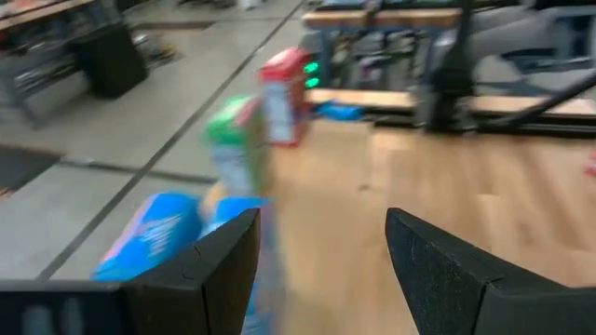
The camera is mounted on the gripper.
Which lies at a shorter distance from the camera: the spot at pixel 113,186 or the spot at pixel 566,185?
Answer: spot at pixel 566,185
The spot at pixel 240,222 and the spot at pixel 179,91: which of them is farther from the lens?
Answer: spot at pixel 179,91
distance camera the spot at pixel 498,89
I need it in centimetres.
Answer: 232
